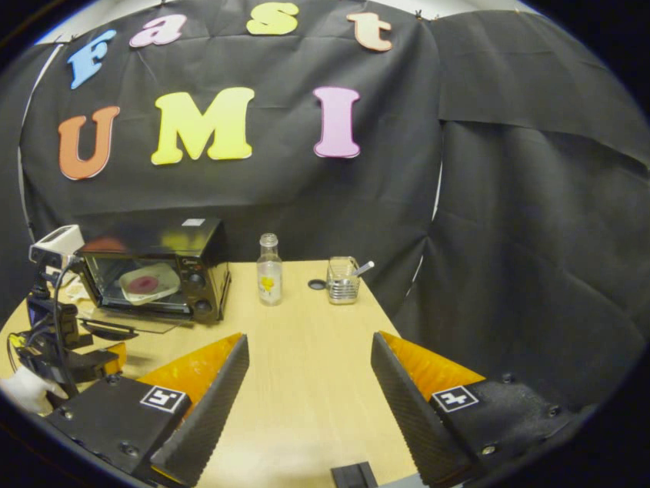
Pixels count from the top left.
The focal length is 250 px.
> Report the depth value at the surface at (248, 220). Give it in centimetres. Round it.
79 cm.
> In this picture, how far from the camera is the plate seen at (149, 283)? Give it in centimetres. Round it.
47 cm.
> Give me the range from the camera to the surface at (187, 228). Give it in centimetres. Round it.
52 cm.
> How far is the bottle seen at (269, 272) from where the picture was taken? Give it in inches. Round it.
22 in.
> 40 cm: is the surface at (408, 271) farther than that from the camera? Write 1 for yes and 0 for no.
1
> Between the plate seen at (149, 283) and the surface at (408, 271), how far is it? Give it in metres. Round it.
0.97 m.
